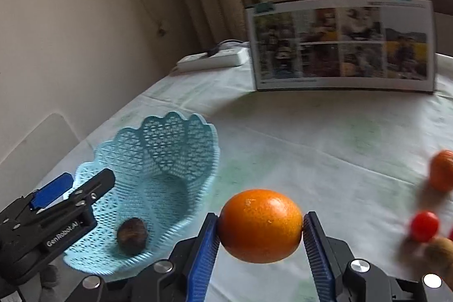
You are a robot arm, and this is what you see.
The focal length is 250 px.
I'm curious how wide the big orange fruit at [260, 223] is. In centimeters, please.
4cm

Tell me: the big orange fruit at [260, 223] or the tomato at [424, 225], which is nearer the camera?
the big orange fruit

